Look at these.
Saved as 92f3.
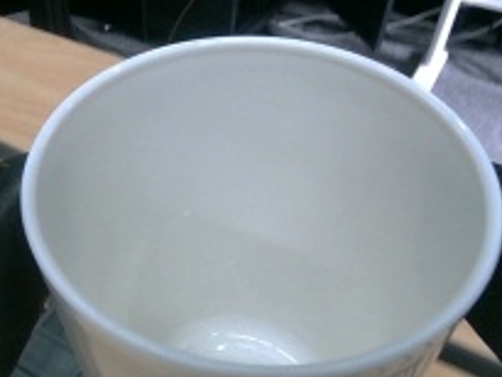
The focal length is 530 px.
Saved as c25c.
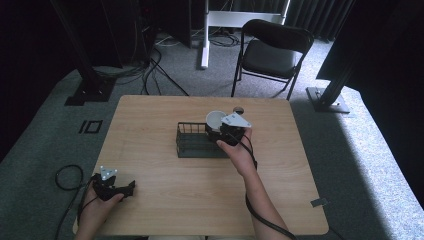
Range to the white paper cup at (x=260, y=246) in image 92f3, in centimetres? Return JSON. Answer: {"answer_cm": 13.9}
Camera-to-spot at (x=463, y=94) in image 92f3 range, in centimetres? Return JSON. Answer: {"answer_cm": 168.2}
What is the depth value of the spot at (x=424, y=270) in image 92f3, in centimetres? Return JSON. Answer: {"answer_cm": 9.5}
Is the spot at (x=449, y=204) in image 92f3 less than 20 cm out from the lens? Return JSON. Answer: {"answer": true}
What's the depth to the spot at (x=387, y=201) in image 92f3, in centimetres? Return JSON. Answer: {"answer_cm": 10.4}
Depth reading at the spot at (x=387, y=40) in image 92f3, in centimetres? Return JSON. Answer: {"answer_cm": 190.3}
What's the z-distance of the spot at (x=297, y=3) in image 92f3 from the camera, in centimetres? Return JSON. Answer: {"answer_cm": 205.3}
